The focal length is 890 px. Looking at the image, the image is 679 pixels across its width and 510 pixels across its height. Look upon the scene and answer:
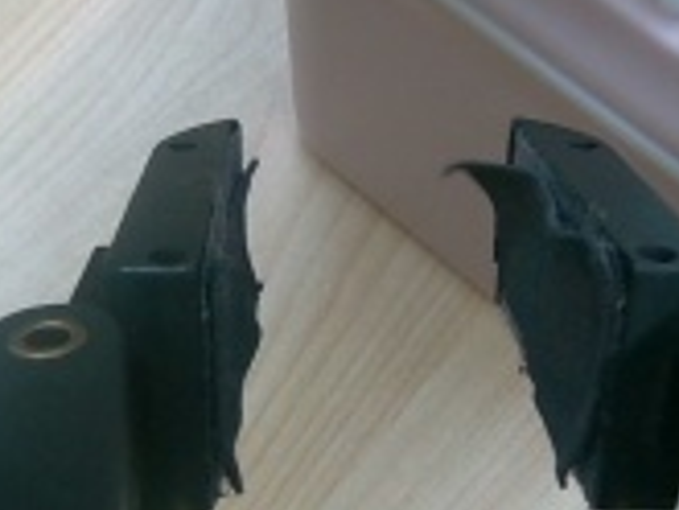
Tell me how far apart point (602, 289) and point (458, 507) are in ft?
0.543

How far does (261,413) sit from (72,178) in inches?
3.42

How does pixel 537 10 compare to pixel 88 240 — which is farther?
pixel 88 240

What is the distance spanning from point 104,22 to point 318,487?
15.1cm

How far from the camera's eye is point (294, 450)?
24.0 centimetres

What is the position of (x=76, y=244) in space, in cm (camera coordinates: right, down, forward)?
(-7.5, -0.3, 25.1)

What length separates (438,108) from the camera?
0.178 metres

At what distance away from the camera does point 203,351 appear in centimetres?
8.3

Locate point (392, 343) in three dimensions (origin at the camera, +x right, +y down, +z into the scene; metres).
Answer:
(0.015, 0.024, 0.248)

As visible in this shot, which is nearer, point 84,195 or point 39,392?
point 39,392

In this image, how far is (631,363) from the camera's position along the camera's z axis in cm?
8.5

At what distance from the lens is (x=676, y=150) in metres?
0.128

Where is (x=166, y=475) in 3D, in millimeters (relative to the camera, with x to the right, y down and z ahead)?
(-17, 21, 86)

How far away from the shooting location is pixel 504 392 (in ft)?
0.806

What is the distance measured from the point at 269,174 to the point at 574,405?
176 mm

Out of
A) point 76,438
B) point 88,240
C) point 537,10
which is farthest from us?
point 88,240

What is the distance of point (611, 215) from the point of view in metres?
0.090

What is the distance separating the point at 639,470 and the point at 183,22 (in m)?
0.216

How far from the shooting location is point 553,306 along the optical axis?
97 mm

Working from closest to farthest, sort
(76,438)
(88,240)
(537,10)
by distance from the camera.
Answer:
(76,438), (537,10), (88,240)

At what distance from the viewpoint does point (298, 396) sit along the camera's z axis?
24.3 cm

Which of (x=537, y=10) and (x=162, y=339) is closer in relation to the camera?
(x=162, y=339)
